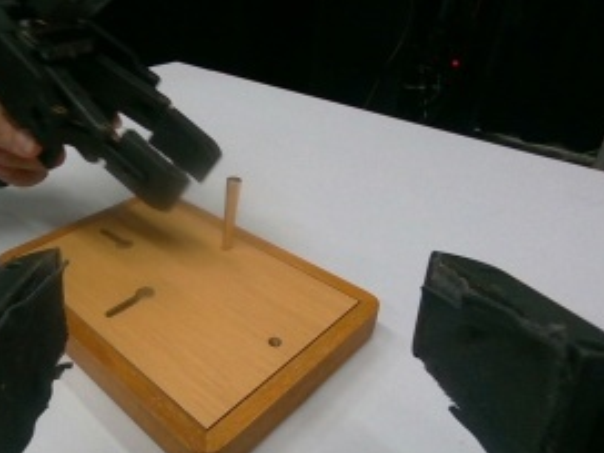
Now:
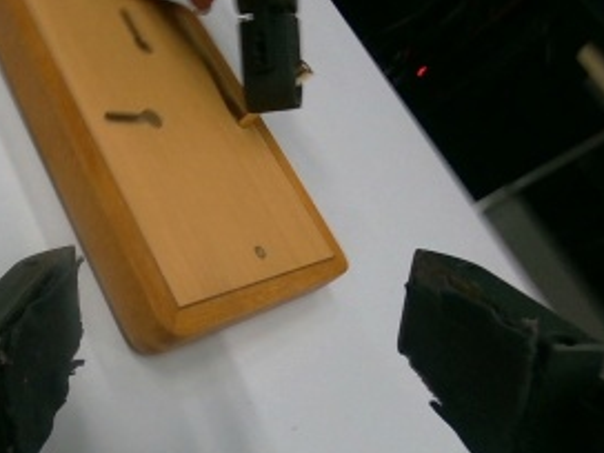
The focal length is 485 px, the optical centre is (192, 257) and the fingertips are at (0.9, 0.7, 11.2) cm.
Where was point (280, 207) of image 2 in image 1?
[285, 292]
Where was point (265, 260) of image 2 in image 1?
[282, 346]
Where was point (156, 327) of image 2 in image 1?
out of view
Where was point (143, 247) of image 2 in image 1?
[161, 397]
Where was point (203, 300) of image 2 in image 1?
[228, 412]
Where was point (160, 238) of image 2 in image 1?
[175, 381]
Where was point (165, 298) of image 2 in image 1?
[191, 428]
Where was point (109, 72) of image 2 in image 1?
[101, 280]
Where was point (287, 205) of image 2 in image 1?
[291, 286]
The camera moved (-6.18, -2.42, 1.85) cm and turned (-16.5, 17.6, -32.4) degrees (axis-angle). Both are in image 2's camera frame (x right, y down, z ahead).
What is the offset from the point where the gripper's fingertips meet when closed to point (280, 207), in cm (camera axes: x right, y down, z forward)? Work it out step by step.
Match in image 1: (285, 292)
Lens distortion: small
With the camera's turn undone = (285, 292) rotated by (16.5, -17.6, 32.4) degrees = (148, 161)
Disparity in x = 148 − 280 = -132 px
Pixels from centre = 148 − 192 = -44 px
Depth = (focal length × move right − pixels from centre × move ahead) / disparity = (485 × (-6.18) − (-44) × 1.85) / (-132) = (-2997.3 − (-81.4)) / (-132) = -2915.9 / (-132) = 22.1 cm
Right of the camera = (x − centre x) × depth / focal length = (280 − 192) × 22.1 / 485 = 4.0 cm
Down from the camera = (y − centre y) × depth / focal length = (207 − 257) × 22.1 / 485 = -2.3 cm
From the fingertips = (right, down, depth) − fingertips = (4.0, -2.3, 22.1) − (0.9, 0.7, 11.2) = (3.1, -3.0, 10.9) cm
Would the fingertips close on that exact spot? no
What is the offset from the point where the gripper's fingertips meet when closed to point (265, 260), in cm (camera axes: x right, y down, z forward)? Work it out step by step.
Match in image 1: (282, 346)
Lens distortion: small
With the camera's turn undone = (282, 346) rotated by (16.5, -17.6, 32.4) degrees = (116, 204)
Disparity in x = 116 − 265 = -149 px
Pixels from centre = 116 − 192 = -76 px
Depth = (focal length × move right − pixels from centre × move ahead) / disparity = (485 × (-6.18) − (-76) × 1.85) / (-149) = (-2997.3 − (-140.6)) / (-149) = -2856.7 / (-149) = 19.2 cm
Right of the camera = (x − centre x) × depth / focal length = (265 − 192) × 19.2 / 485 = 2.9 cm
Down from the camera = (y − centre y) × depth / focal length = (260 − 257) × 19.2 / 485 = 0.1 cm
From the fingertips = (right, down, depth) − fingertips = (2.9, 0.1, 19.2) − (0.9, 0.7, 11.2) = (2.0, -0.6, 8.0) cm
Would the fingertips close on that exact spot? no
